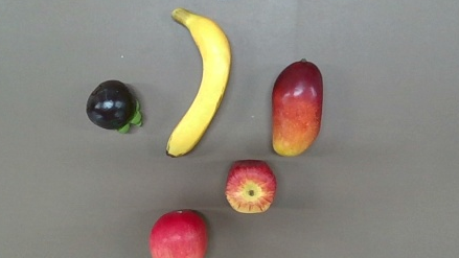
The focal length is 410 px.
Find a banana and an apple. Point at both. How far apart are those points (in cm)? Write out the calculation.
Banana: at (203, 81), depth: about 50.5 cm
Apple: at (249, 186), depth: about 49.8 cm
Difference across the image: about 14.1 cm
Depth difference = 50.5 - 49.8 = 0.7 cm
Straight-line distance = sqrt(difference across the image^2 + depth difference^2) = sqrt(14.1^2 + 0.7^2) = 14.1 cm
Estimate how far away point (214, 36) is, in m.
0.496
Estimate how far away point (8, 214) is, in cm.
57.9
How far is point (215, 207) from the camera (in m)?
0.569
